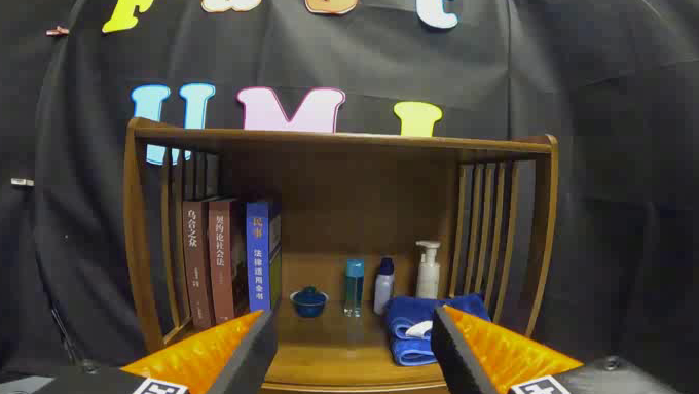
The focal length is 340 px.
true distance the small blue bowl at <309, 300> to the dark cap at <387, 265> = 17.4 centimetres
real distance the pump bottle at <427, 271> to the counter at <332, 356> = 28.4 centimetres
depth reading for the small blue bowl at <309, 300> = 63.5 centimetres
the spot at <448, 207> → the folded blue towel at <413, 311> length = 31.4 centimetres
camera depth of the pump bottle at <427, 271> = 66.2 centimetres
